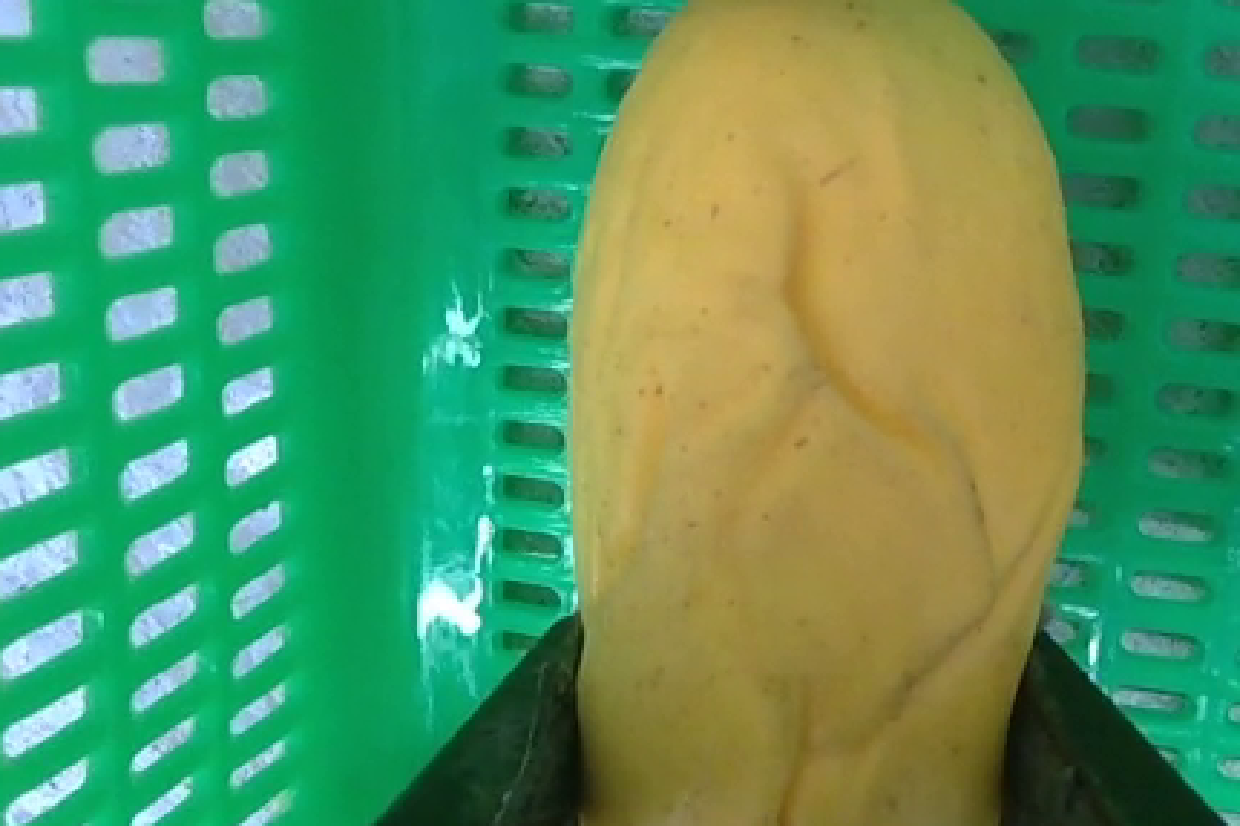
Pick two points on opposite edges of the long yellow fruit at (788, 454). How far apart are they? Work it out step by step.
Real size ≈ 3.7 cm
Opposite edges: (573, 454), (1080, 454)
Apparent size = 1080 − 573 = 507 px
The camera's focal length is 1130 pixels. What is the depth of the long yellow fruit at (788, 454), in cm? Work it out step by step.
Distance from the camera = focal length × real size / apparent size = 1130 × 3.7 / 507 = 8.2 cm
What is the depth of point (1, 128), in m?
0.086
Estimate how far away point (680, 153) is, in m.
0.079
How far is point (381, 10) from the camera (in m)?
0.118
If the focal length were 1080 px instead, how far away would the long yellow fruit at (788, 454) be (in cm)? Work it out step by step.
Distance from the camera = focal length × real size / apparent size = 1080 × 3.7 / 507 = 7.9 cm
